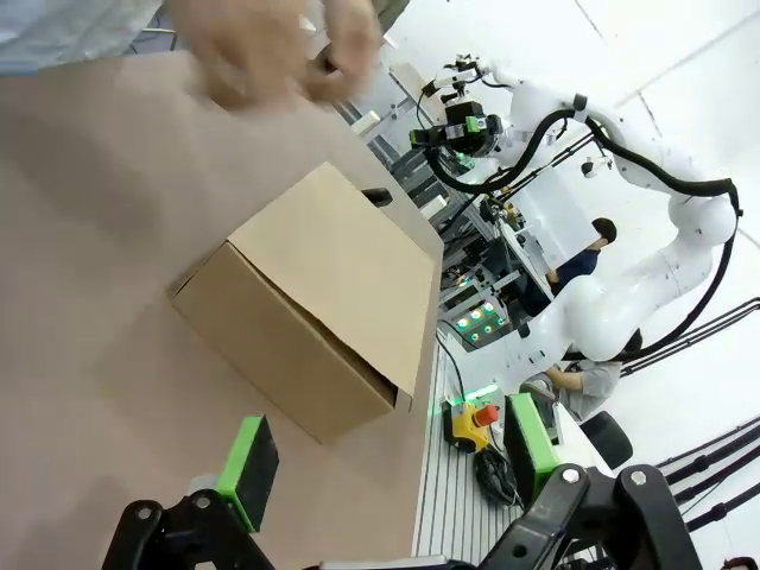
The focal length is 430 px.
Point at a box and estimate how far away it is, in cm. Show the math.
Location: (310, 299)
Endpoints: (242, 225), (412, 391)
Size in the image = √((412 − 242)² + (391 − 225)²) = 238 px
True size ≈ 18.4 cm
Depth = focal length × true size ÷ size in the image = 430 × 18.4 ÷ 238 = 33.2 cm
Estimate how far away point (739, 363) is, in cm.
202.1
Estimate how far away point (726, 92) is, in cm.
294.1
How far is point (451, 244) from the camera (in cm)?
270.6
